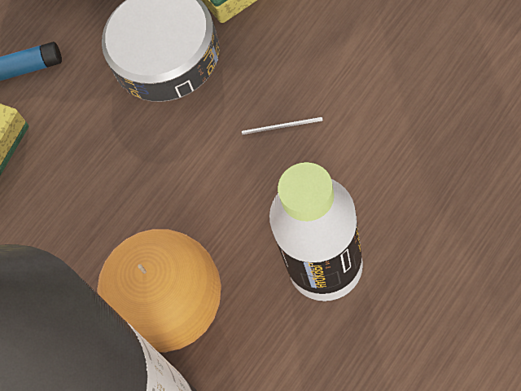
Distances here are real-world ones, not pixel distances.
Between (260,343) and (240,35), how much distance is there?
24.4 centimetres

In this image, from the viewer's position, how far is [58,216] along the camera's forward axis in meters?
0.65

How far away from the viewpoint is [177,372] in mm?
521

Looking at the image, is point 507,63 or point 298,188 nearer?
point 298,188

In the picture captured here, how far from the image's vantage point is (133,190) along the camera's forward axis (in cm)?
65.0

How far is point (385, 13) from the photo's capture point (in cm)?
67.9

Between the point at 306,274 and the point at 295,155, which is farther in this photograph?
the point at 295,155

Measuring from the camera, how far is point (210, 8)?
69.7 centimetres

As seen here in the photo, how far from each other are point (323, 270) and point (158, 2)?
25.9 centimetres

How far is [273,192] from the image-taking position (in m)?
0.63

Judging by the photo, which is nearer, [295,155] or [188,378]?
[188,378]

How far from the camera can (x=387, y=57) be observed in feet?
2.18

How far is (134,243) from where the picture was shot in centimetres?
55.8

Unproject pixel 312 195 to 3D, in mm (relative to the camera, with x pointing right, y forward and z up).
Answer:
(28, 487, 0)

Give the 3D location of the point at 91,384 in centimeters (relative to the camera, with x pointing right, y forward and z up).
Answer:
(-6.8, 36.0, -7.6)

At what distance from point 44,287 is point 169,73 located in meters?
0.32

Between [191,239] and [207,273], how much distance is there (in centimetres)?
2.6

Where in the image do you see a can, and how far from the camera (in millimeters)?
(160, 47), 655 millimeters
